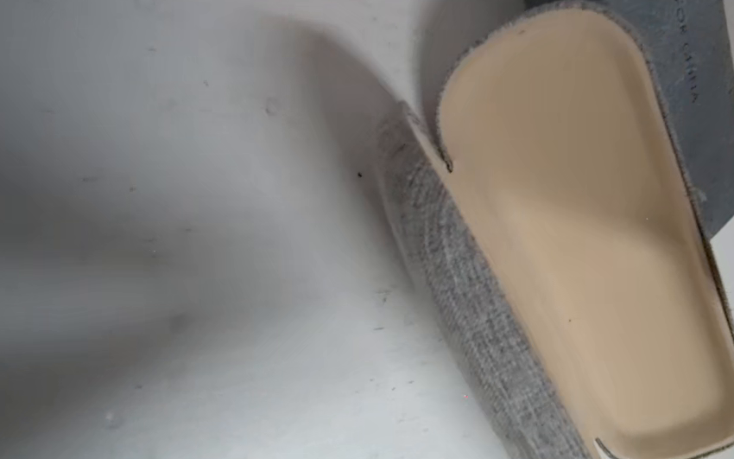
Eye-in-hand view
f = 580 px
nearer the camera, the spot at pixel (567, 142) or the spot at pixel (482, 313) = spot at pixel (482, 313)
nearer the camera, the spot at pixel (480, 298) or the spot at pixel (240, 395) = spot at pixel (480, 298)
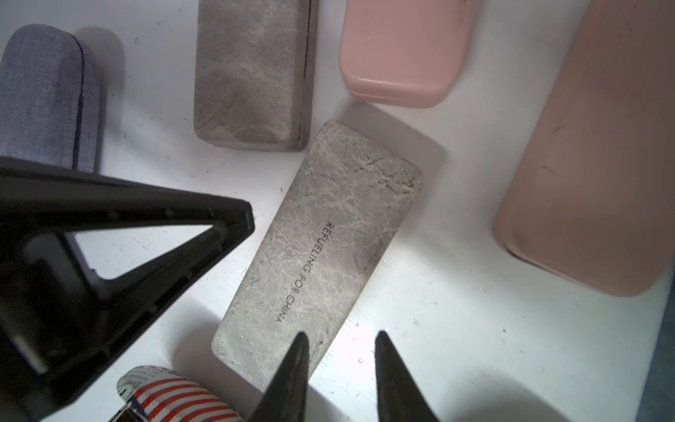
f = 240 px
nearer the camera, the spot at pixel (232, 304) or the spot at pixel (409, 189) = spot at pixel (409, 189)
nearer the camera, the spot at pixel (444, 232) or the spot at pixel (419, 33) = spot at pixel (419, 33)
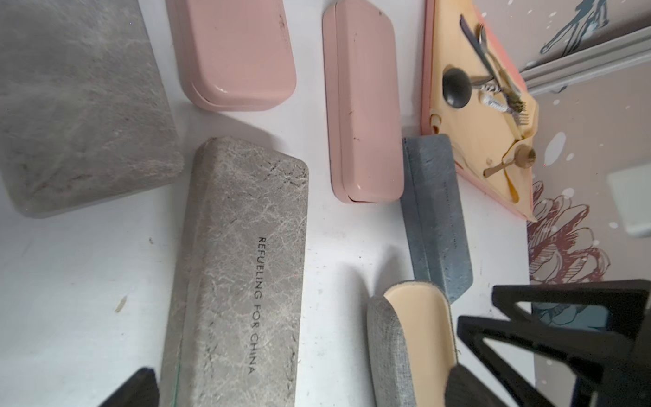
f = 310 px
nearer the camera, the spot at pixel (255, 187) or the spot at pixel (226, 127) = spot at pixel (255, 187)
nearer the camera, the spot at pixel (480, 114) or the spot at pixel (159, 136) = spot at pixel (159, 136)
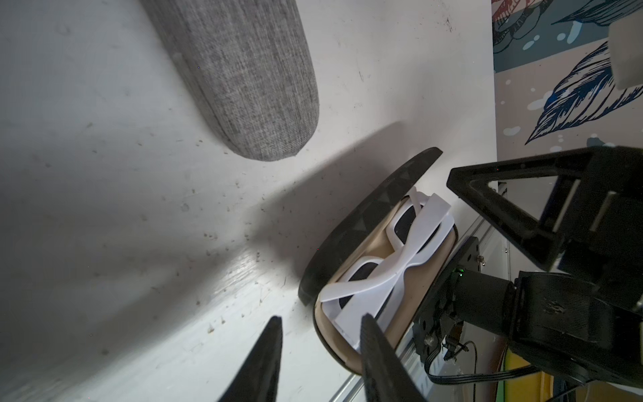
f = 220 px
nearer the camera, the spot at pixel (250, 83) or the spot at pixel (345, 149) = spot at pixel (250, 83)
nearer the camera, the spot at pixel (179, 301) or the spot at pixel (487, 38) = spot at pixel (179, 301)
